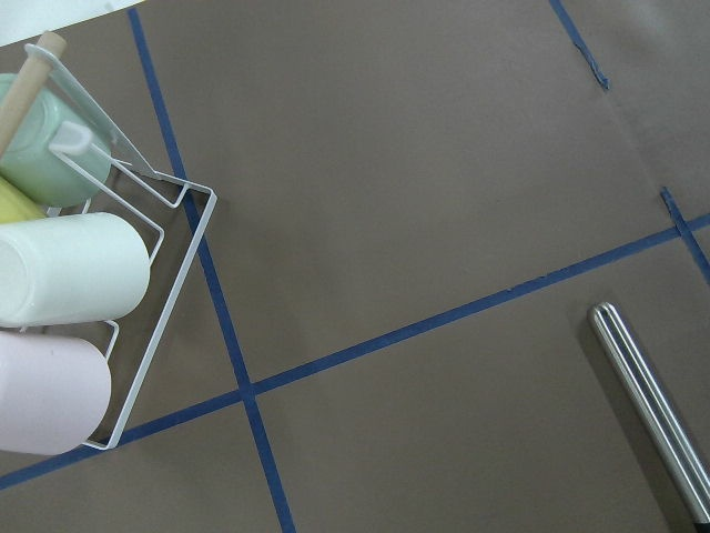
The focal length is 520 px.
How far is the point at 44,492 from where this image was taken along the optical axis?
39.8cm

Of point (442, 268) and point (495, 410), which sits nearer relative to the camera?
point (495, 410)

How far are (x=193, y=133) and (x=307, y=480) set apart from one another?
1.048 feet

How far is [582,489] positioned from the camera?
1.305 feet

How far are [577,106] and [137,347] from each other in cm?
44.8

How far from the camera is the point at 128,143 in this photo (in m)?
0.41

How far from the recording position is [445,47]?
0.50 m

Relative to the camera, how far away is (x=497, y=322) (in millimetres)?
431

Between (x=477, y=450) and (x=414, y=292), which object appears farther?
(x=414, y=292)

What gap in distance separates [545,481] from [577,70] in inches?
14.65

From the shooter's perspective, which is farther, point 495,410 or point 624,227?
point 624,227

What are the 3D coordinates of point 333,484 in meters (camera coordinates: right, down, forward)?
(-0.017, 0.167, 0.400)

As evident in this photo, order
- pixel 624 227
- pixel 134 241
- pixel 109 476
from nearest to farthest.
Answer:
1. pixel 134 241
2. pixel 109 476
3. pixel 624 227

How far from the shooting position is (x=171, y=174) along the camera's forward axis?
1.533ft

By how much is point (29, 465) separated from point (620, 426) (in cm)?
46.8

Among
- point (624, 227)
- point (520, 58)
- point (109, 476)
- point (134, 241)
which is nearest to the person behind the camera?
point (134, 241)

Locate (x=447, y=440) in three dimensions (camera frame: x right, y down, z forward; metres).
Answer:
(0.073, 0.135, 0.407)

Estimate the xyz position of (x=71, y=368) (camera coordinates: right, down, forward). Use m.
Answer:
(-0.170, 0.059, 0.309)

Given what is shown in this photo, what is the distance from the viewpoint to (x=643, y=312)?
433mm

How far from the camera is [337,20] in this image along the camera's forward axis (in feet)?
1.67

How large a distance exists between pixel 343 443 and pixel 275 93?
320mm

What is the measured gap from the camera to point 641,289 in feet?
1.44

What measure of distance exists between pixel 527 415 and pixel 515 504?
67 millimetres
